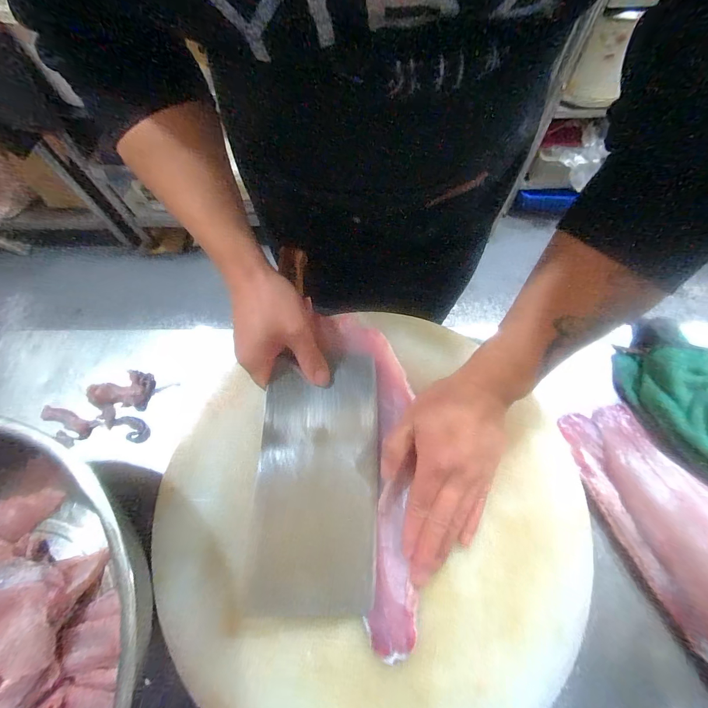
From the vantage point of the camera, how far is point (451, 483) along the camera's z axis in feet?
0.983

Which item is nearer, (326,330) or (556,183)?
(326,330)

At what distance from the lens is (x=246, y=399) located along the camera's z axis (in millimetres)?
384

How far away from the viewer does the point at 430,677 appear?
0.944ft

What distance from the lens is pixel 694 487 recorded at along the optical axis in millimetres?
335

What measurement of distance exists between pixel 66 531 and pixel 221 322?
1069mm

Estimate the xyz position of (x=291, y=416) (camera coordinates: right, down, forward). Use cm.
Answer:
(-6.0, 6.0, 33.8)

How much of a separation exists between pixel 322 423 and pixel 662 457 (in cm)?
34.2

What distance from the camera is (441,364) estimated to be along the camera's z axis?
40.1 cm

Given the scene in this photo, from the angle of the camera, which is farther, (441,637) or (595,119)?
(595,119)

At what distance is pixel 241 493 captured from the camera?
349mm

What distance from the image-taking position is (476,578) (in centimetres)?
31.5

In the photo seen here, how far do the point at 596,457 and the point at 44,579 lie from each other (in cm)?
54.9

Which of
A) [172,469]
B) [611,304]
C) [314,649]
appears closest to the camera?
[611,304]

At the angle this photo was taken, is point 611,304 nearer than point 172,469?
Yes

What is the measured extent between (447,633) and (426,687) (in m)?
0.041

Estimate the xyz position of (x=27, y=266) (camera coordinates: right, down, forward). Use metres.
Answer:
(-1.287, -0.346, 1.385)

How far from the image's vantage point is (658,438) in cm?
36.5

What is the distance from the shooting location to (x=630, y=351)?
413 millimetres

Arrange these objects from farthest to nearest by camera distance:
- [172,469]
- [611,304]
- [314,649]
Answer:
[172,469]
[314,649]
[611,304]

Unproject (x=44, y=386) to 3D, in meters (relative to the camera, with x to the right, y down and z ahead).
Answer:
(-0.391, 0.042, 0.445)

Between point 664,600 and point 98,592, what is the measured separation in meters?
0.528

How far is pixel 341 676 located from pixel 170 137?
1.549ft
